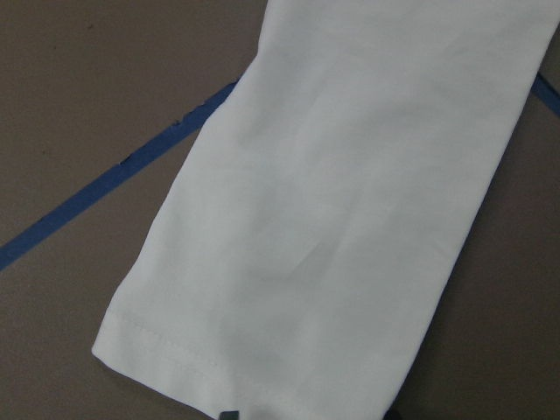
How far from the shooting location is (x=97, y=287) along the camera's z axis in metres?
0.179

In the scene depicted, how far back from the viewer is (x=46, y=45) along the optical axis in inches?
8.40

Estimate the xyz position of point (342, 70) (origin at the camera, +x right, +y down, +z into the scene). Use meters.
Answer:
(0.028, -0.064, 0.185)

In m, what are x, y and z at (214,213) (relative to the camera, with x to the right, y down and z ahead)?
(-0.029, 0.000, 0.178)

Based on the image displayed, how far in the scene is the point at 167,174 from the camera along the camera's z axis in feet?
0.611

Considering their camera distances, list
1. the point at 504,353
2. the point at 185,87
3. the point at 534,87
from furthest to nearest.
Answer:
the point at 185,87
the point at 534,87
the point at 504,353

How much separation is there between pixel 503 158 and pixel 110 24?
0.654 feet

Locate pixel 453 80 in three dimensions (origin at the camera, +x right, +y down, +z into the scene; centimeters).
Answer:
(7.5, -5.7, 17.6)

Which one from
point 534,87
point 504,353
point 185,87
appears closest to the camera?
point 504,353

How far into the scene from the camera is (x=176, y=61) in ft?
0.655

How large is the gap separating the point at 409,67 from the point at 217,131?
0.296ft

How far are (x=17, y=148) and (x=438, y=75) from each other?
203 mm

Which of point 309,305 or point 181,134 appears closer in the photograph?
point 309,305

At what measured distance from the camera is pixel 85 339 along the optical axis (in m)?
0.175

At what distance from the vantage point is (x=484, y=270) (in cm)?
15.8

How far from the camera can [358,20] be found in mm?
189

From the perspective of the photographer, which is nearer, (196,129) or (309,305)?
(309,305)

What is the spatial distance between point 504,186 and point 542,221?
0.063 feet

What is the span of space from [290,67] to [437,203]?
0.293ft

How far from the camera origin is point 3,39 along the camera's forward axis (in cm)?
21.9

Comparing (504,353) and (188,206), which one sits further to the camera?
(188,206)

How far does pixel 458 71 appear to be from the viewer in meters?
0.177

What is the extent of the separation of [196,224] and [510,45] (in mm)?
158
